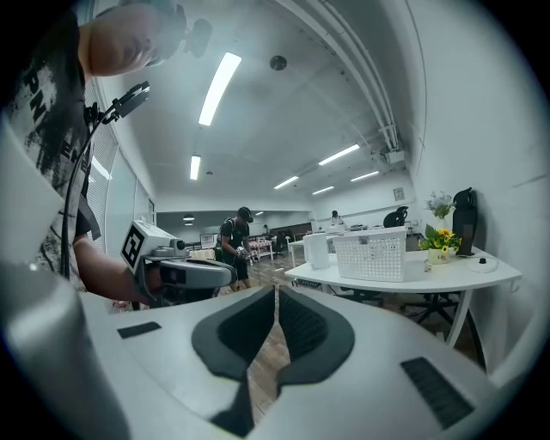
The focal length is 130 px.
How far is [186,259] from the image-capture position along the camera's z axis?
0.616 ft

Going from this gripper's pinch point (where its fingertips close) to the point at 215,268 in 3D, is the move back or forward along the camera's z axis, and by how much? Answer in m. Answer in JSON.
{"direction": "forward", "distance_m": 0.040}

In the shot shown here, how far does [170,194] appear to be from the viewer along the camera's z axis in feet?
13.320

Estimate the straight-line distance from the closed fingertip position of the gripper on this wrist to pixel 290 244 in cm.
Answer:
303.9

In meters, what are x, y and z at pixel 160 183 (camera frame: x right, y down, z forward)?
(-4.518, -1.441, 3.933)

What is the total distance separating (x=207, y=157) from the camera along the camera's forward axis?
3785 mm

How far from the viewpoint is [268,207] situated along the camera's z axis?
586.2cm

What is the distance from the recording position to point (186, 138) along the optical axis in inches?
107.31

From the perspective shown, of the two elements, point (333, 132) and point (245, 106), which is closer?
point (245, 106)

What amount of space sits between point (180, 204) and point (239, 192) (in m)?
2.455

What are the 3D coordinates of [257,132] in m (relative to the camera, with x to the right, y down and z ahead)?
(-0.527, -2.390, 3.117)

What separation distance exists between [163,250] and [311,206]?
6829 millimetres

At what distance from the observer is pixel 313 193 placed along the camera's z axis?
660.1 cm

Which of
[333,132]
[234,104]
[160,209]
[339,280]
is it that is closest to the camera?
[339,280]

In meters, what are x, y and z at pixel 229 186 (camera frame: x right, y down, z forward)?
(-2.123, -1.526, 5.586)

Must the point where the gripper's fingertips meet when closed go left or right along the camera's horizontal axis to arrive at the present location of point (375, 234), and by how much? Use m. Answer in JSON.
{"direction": "right", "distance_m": 0.424}

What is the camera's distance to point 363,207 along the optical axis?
217.15 inches

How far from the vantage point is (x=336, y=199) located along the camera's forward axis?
19.687 ft

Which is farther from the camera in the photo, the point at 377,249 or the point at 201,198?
the point at 201,198

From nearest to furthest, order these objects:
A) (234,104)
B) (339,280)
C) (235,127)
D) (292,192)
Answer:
(339,280) → (234,104) → (235,127) → (292,192)

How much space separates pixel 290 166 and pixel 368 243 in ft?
17.154

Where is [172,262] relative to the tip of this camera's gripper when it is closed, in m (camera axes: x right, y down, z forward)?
(-0.133, 0.003, 0.035)

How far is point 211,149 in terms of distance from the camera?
346.8 cm

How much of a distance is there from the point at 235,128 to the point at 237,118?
0.343 metres

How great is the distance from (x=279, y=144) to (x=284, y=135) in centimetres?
43.8

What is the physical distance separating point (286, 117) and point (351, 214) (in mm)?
5124

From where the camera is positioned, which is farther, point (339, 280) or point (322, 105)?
point (322, 105)
